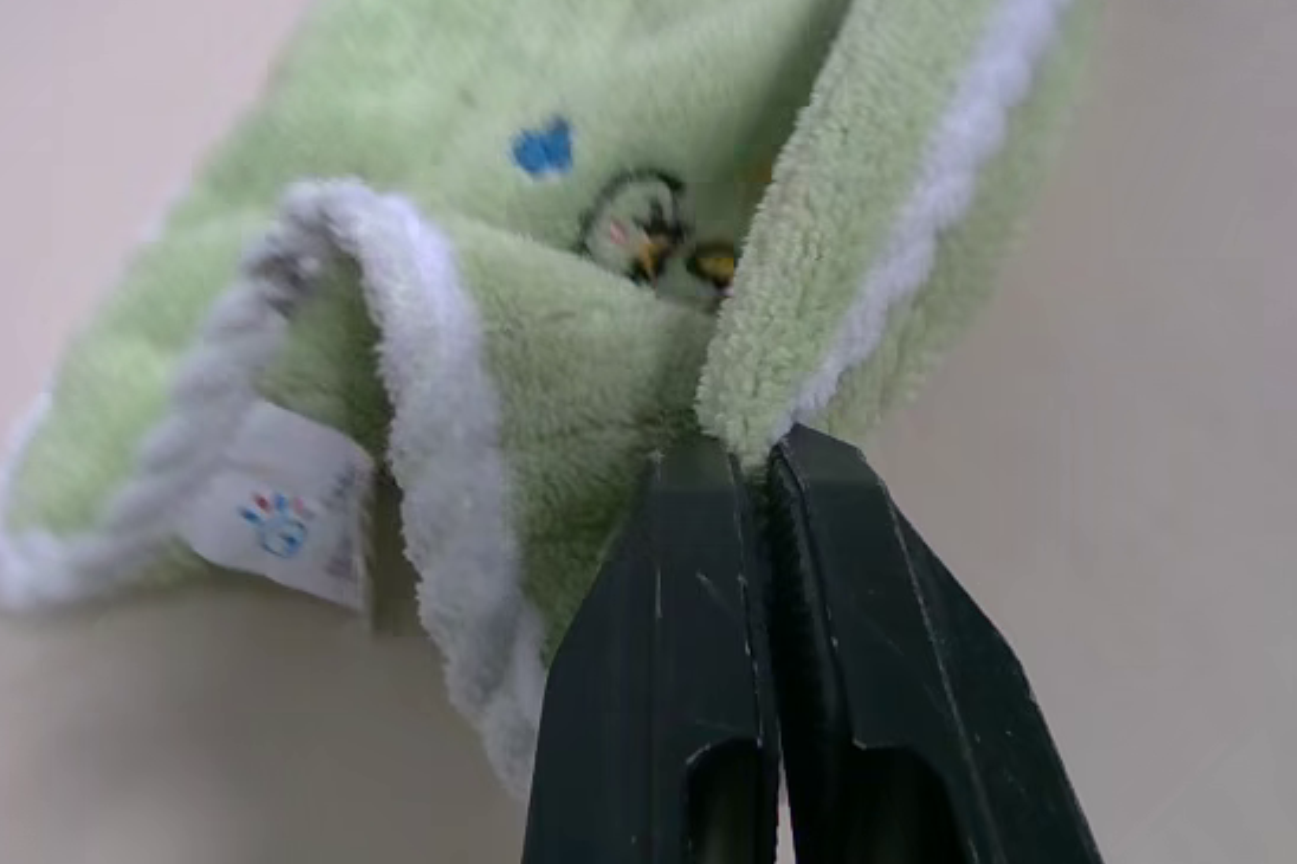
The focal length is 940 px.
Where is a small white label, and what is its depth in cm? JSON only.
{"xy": [282, 512], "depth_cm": 13.5}
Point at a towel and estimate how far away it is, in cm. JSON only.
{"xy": [649, 145], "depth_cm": 14.3}
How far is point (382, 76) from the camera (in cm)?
16.6
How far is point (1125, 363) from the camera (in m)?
0.123
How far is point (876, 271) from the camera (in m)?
0.098
